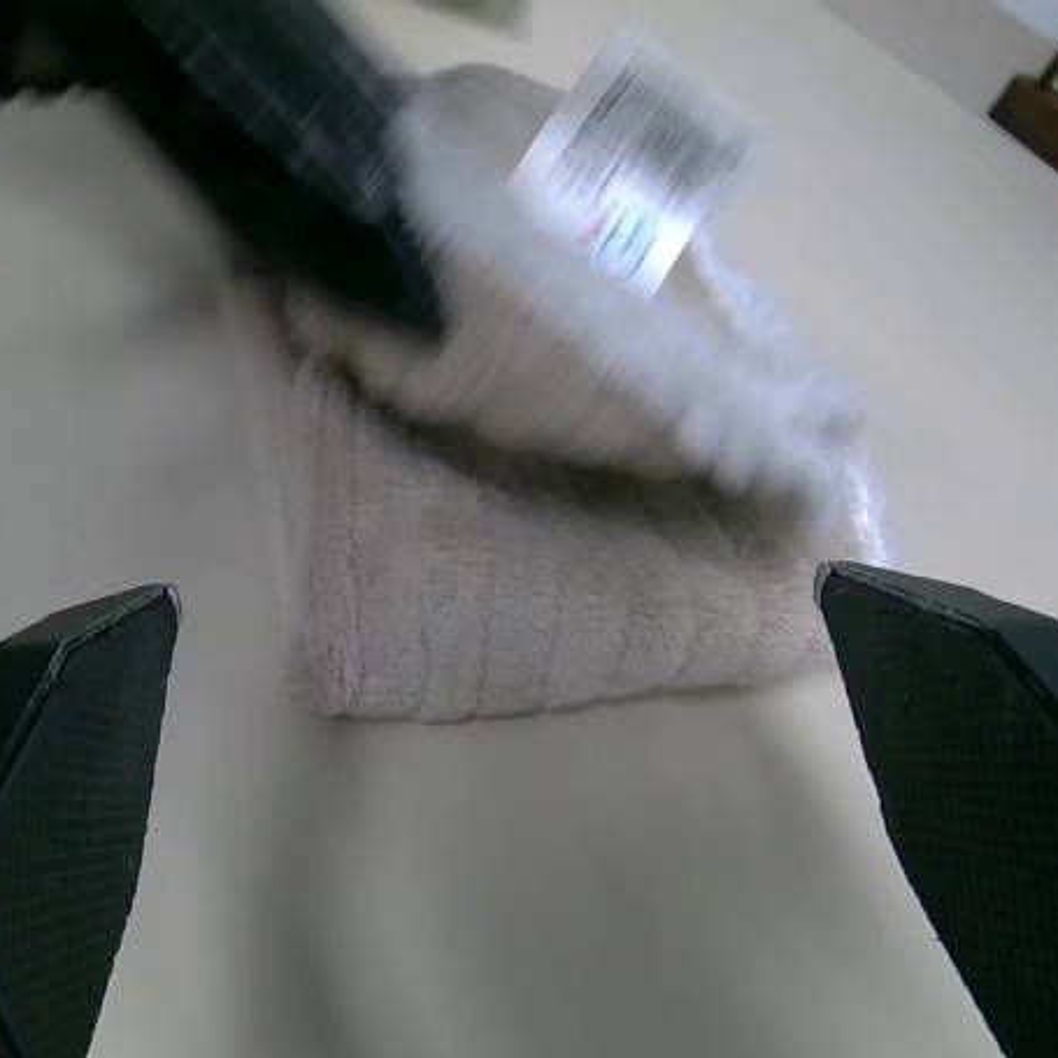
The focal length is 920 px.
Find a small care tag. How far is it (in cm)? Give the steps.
Location: (635, 156)
Opposite edges: (559, 109), (706, 214)
Span in pixels = √((706 - 559)² + (214 - 109)²) = 181 px
True span ≈ 3.5 cm
Depth = focal length · true span / span in pixels = 920 · 3.5 / 181 = 17.8 cm
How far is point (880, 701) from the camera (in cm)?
9.1
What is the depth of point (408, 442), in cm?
18.0
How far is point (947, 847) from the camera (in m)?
0.079
